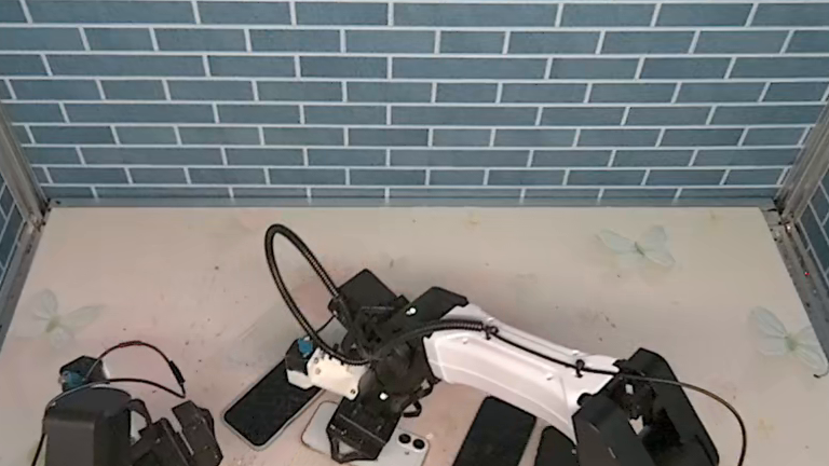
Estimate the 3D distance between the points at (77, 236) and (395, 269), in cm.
49.9
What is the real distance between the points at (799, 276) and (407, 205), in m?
0.598
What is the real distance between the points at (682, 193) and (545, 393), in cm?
75.9
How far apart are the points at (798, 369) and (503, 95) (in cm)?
54.1
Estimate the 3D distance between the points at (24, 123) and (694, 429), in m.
0.993
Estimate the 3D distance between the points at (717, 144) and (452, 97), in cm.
40.9
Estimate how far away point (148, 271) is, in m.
1.169
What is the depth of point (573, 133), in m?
1.171
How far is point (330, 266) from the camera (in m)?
1.154
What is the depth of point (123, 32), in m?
1.039
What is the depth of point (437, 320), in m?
0.735
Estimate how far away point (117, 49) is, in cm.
105.6
